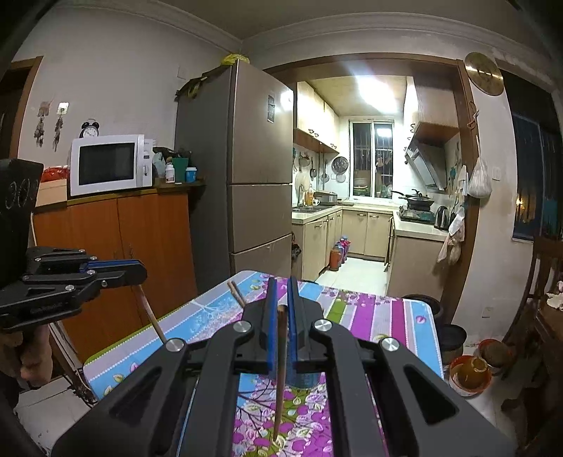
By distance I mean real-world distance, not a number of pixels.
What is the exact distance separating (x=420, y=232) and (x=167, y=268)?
67.77 inches

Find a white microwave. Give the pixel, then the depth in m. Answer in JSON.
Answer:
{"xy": [107, 165], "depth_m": 0.640}

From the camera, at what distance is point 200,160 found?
1.113 metres

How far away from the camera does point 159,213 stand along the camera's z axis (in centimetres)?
92.1

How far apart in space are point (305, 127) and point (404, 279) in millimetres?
1763

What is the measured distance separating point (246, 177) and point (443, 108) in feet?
5.214

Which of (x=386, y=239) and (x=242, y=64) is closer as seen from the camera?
(x=242, y=64)

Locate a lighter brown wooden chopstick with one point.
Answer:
(280, 373)

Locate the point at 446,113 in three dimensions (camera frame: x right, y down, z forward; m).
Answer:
(1.271, -0.920, 1.111)

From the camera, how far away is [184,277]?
109.8 centimetres

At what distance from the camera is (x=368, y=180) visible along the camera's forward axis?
11.116 ft

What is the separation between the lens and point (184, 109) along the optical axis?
1158 millimetres

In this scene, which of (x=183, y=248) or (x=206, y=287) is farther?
(x=206, y=287)

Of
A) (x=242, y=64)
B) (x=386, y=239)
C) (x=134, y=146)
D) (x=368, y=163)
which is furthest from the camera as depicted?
(x=368, y=163)

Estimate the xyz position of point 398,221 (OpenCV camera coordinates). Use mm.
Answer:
(1145, -107, 1908)

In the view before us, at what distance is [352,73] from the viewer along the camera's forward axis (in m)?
1.340

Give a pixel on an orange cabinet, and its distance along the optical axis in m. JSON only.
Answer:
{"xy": [116, 253], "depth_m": 0.734}

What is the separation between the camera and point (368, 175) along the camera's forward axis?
337.4cm

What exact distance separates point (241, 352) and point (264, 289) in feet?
2.376

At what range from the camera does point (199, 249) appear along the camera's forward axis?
122.4 cm
